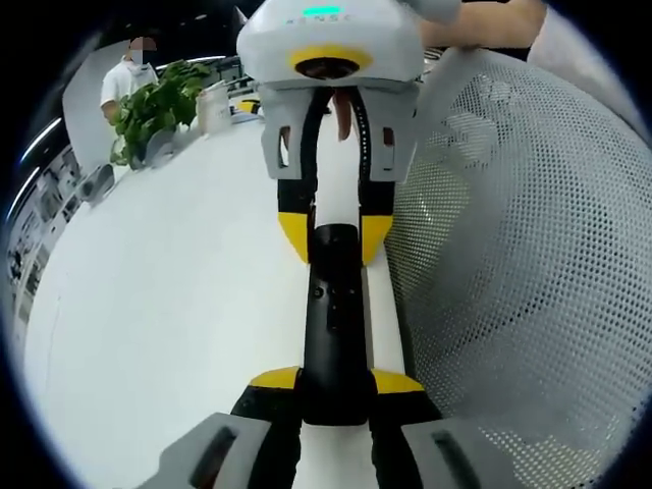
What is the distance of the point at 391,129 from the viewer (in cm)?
10.6

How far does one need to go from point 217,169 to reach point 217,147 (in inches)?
5.31

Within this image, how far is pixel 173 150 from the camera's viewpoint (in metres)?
0.402

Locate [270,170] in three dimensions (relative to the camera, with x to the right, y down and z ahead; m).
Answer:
(-0.043, -0.059, 0.124)

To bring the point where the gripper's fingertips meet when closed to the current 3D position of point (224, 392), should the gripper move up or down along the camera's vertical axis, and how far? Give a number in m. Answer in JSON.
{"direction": "down", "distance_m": 0.036}

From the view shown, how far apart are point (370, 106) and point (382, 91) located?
12 mm

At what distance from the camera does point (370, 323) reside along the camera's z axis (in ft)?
0.477

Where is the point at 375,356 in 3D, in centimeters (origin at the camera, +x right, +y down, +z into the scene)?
(2.5, 6.1, 13.1)

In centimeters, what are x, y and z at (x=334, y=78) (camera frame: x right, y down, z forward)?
(-0.2, -9.9, 8.4)

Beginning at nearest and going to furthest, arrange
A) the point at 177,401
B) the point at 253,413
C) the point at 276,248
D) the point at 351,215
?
the point at 253,413 < the point at 177,401 < the point at 276,248 < the point at 351,215

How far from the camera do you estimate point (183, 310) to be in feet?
0.480

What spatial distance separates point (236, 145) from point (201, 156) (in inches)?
3.24

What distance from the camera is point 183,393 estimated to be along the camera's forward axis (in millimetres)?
105

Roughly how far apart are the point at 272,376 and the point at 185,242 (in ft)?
0.614

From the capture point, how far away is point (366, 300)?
15.6 cm

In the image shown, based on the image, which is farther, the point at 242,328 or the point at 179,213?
the point at 179,213

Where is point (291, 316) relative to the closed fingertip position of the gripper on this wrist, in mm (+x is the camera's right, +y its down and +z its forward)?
(-30, -13, 24)

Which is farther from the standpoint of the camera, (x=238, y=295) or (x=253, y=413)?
(x=238, y=295)

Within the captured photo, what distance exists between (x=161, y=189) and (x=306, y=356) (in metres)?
0.382

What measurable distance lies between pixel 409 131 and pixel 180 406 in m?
0.240

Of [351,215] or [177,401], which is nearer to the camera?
[177,401]

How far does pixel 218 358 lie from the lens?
0.413 ft

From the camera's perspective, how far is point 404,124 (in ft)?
0.336

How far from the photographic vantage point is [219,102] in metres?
0.370

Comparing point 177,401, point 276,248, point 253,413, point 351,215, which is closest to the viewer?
point 253,413

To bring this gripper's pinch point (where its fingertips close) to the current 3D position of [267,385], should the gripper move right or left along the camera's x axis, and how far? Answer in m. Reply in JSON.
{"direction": "left", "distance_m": 0.028}

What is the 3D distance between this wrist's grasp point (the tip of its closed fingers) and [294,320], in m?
0.037
